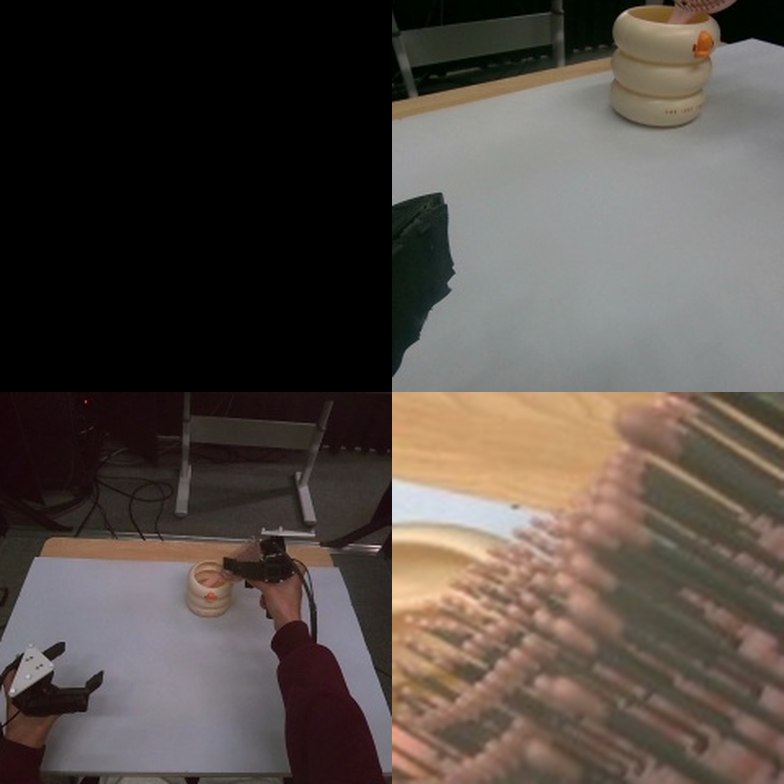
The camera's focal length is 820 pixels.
Q1. What's the z-distance of pixel [484, 427] from the camera? A rough figure will do.
A1. 37 cm

Q2. So how far is pixel [484, 427] from pixel [472, 469]? A rough figure will do.
A2. 3 cm

Q3. Pixel [556, 439] from pixel [405, 405], distance? A rough figure will do.
A3. 9 cm

Q4. Where along the depth axis is pixel [472, 469], counting from the camera? A rough figure will do.
A4. 36 cm

Q5. Estimate how far from the lens pixel [491, 488] is. A rough figure will do.
A5. 35 cm

Q6. Judging by depth only, is pixel [423, 544] nearer to the viewer than pixel [405, 405]?
A6. yes

